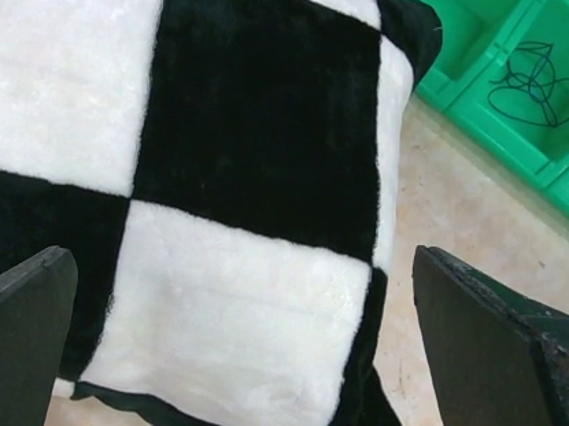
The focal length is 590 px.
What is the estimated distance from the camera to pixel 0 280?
0.385ft

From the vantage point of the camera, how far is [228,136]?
319 millimetres

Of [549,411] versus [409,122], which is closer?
[549,411]

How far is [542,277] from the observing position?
0.590 m

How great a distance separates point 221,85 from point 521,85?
0.454 metres

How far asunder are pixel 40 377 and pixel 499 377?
0.090 metres

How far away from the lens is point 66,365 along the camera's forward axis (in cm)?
32.5

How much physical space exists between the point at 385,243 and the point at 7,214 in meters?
0.222

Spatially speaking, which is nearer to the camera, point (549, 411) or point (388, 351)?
point (549, 411)

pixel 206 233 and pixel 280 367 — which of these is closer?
pixel 206 233

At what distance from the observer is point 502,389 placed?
102 mm

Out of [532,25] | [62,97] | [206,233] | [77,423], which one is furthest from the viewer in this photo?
[532,25]

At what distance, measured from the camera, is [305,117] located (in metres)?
0.346

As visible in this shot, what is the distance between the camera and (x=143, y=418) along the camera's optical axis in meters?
0.409

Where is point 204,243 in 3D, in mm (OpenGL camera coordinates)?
(-42, -15, -307)

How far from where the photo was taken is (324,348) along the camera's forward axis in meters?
0.346

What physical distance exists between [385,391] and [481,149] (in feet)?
0.883

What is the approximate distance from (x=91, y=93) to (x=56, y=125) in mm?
24

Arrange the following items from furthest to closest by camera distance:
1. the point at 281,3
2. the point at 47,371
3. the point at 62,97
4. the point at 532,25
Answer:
the point at 532,25 > the point at 281,3 > the point at 62,97 > the point at 47,371

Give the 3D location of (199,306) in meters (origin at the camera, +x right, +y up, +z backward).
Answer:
(-0.045, -0.049, -0.312)

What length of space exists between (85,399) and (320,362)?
0.617 ft

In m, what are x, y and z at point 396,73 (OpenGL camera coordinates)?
(0.076, 0.096, -0.407)

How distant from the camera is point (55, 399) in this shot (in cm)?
41.7
